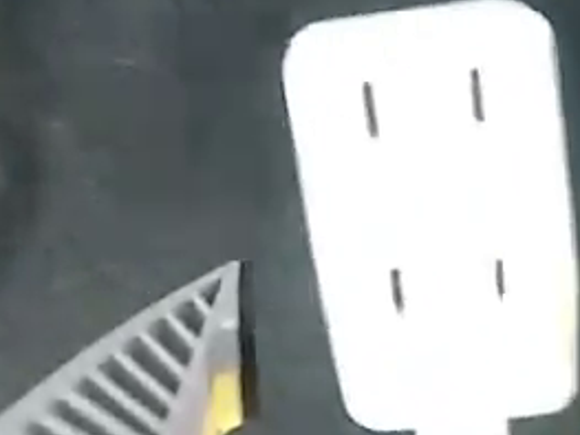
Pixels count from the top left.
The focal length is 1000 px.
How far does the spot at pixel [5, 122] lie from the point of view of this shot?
0.137 meters
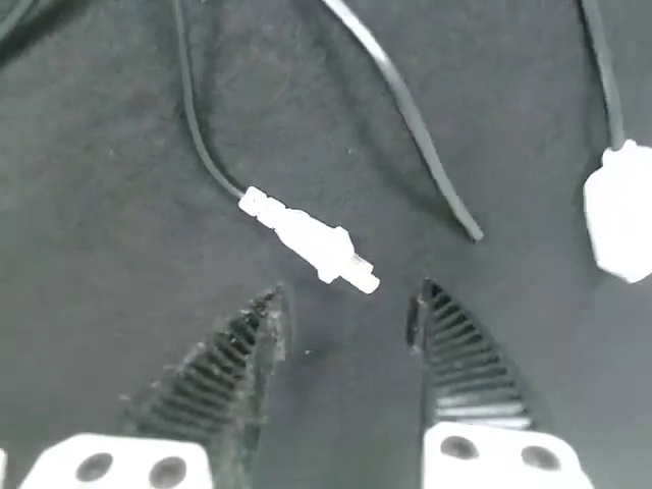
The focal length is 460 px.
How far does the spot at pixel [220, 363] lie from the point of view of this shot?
0.099 meters
